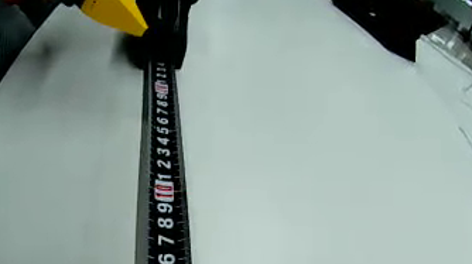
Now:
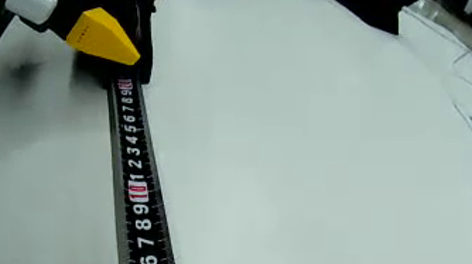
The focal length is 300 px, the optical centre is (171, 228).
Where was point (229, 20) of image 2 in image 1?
[259, 33]
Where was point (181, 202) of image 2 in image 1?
[200, 177]
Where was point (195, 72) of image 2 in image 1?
[224, 73]
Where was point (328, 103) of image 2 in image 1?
[341, 114]
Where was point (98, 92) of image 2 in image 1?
[134, 79]
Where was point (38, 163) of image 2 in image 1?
[73, 131]
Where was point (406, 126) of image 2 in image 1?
[412, 143]
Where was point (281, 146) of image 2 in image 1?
[294, 143]
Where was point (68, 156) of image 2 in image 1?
[101, 128]
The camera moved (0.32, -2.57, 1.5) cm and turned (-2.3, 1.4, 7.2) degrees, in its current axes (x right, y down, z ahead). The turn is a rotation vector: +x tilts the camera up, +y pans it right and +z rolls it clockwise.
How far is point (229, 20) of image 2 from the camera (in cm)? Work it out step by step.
Same point in image 1: (259, 33)
Lens distortion: too large to triangulate
Depth by eye: about 26.9 cm
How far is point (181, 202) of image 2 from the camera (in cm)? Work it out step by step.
Same point in image 1: (200, 177)
Lens distortion: small
Without the rotation = (200, 177) rotated by (2.3, -1.4, -7.2) degrees = (185, 162)
Disparity in y = 162 - 202 = -40 px
Pixels from centre = 162 - 228 = -66 px
Depth = (focal length * move down - pixels from centre * move ahead) / disparity = (300 * (-2.57) - (-66) * 1.5) / (-40) = (-771 - (-99)) / (-40) = -672 / (-40) = 16.8 cm
